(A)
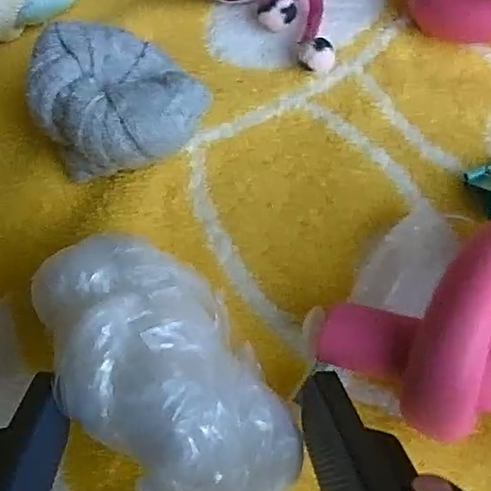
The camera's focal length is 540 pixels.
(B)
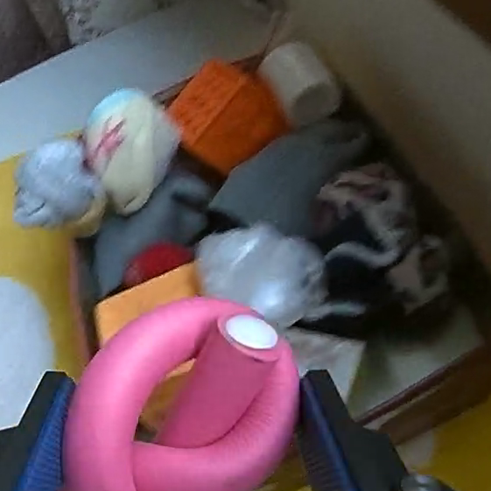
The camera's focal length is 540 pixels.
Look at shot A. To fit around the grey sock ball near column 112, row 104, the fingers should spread 42 millimetres.
